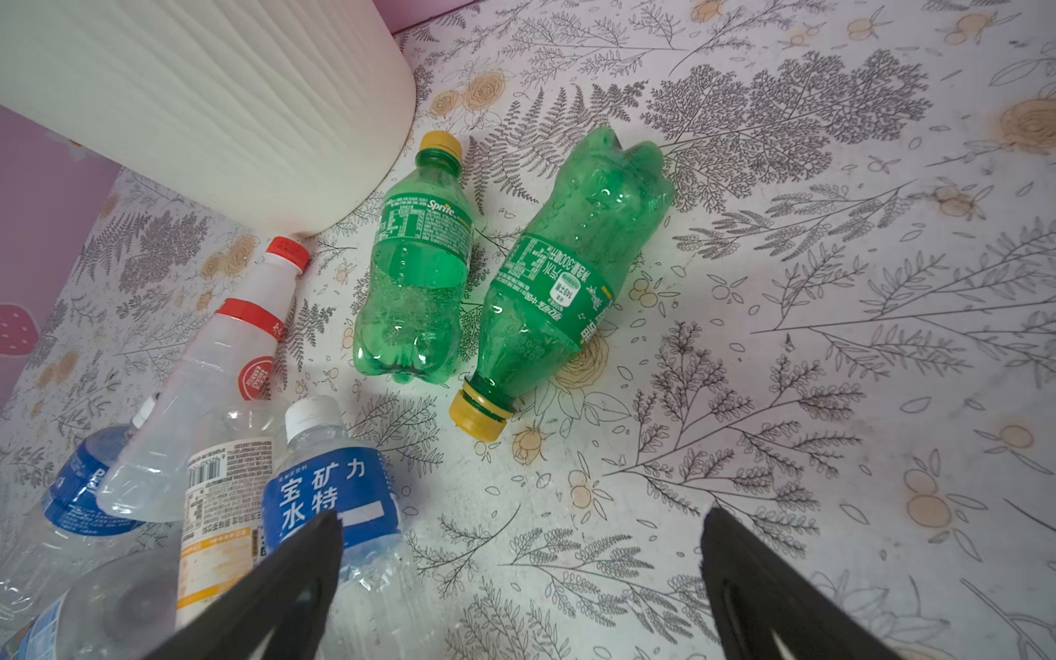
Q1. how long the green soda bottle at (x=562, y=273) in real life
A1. It measures roughly 15.6 centimeters.

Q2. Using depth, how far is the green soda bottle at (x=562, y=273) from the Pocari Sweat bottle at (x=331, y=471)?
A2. It's about 15.0 centimeters.

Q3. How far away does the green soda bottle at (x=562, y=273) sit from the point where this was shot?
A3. Maybe 17.1 centimeters.

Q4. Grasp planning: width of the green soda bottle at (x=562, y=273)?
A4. Best guess: 5.4 centimeters.

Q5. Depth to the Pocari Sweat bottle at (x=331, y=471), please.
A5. It's about 19.0 centimeters away.

